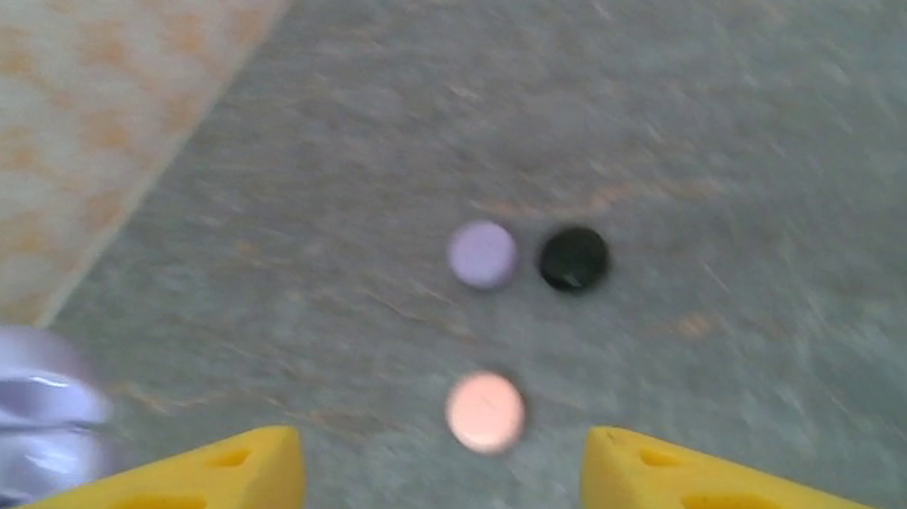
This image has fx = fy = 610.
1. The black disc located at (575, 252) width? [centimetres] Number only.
4.6
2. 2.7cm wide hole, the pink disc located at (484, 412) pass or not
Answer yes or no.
No
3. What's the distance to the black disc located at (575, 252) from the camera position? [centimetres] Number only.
41.8
